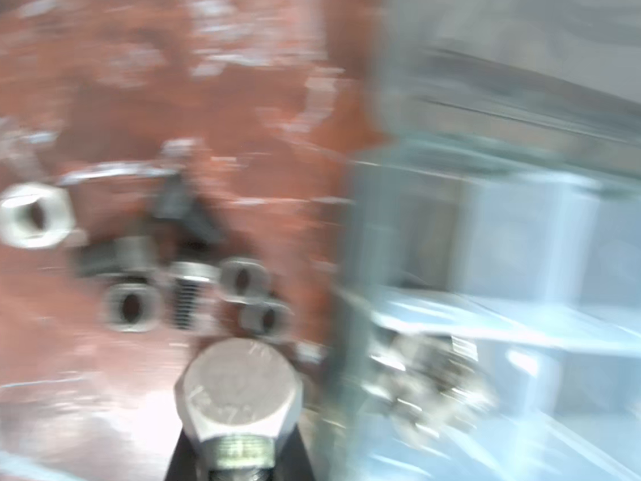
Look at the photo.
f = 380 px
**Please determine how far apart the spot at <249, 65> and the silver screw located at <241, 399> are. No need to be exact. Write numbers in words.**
Fourteen centimetres

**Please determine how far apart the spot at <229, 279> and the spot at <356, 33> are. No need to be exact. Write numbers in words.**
Twelve centimetres

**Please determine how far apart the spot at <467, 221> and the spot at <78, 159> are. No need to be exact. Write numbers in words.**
Nineteen centimetres

